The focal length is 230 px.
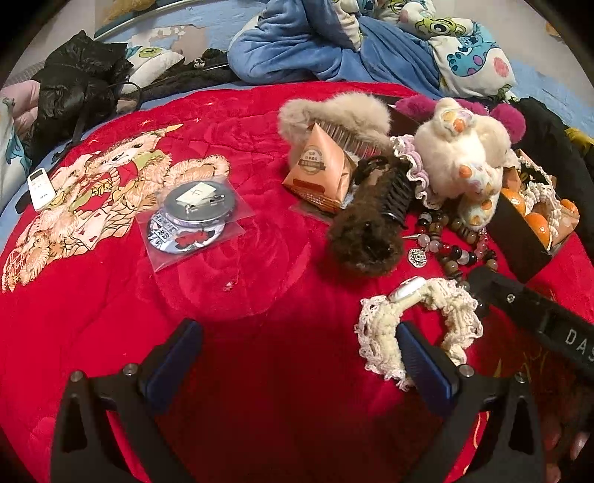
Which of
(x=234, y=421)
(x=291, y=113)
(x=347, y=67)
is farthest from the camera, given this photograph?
(x=347, y=67)

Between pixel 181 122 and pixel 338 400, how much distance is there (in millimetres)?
413

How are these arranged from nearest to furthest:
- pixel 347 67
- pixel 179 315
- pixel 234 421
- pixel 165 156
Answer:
pixel 234 421 < pixel 179 315 < pixel 165 156 < pixel 347 67

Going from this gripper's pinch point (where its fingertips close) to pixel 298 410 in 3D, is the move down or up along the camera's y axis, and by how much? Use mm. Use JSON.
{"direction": "down", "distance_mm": 29}

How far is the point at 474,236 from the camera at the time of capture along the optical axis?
13.2 centimetres

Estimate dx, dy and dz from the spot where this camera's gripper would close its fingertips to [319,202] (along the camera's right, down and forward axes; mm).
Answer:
(14, -68, 12)

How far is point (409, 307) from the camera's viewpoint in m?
0.105

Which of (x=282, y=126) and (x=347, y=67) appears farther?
(x=347, y=67)

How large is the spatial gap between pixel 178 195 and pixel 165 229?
0.032 m

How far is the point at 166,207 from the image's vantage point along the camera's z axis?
13.8 cm

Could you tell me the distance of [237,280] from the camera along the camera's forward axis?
0.118 m

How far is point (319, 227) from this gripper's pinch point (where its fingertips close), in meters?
0.055

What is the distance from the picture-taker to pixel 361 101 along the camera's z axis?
14.2 cm

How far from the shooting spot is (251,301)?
110 mm

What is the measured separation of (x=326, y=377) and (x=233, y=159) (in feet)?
0.649

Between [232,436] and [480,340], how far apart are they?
134 millimetres

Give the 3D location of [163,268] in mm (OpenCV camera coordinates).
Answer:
(-79, 8, 117)

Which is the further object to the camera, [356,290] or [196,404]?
[356,290]

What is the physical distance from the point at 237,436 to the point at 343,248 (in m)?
0.089

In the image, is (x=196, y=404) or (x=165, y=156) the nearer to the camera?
(x=196, y=404)

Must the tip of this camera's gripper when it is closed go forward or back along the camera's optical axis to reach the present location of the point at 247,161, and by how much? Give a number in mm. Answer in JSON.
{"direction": "forward", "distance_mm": 67}

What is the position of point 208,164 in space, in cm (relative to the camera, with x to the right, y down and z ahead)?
(-8.4, -8.5, 19.1)

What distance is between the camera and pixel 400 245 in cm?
8.5

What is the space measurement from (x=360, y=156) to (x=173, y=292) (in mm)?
160

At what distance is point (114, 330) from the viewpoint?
0.089 metres

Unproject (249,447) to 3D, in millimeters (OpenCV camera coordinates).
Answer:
(-19, 77, 65)

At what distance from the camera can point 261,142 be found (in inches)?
8.87
